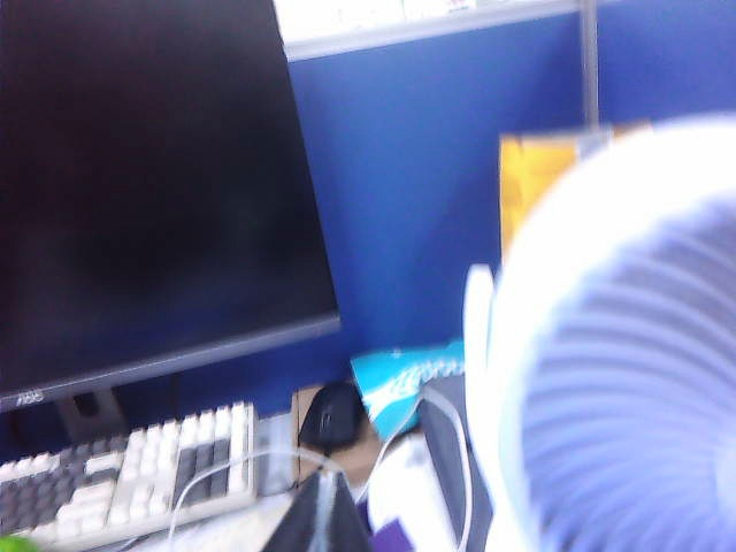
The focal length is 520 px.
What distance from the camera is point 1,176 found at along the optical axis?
43.7cm

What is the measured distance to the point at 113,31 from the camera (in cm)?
42.2

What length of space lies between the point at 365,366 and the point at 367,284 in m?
0.105

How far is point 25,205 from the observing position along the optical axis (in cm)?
44.9

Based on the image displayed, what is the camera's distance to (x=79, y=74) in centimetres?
42.7

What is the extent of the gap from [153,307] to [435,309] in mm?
357

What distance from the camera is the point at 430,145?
63.0cm

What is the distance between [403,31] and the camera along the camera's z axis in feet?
1.920

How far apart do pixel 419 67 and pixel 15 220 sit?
0.432 m

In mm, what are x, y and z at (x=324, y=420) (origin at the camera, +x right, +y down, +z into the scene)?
(-56, 165, 590)

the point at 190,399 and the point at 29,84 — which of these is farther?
the point at 190,399

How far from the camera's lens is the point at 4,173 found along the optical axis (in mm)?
437

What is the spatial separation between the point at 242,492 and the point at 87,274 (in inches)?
10.38

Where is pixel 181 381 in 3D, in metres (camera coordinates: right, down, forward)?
(-0.246, 0.136, 0.669)

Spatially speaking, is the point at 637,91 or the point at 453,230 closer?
the point at 637,91

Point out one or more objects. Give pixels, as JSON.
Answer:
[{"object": "white fan", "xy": [626, 357]}]

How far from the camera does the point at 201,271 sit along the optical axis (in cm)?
50.3
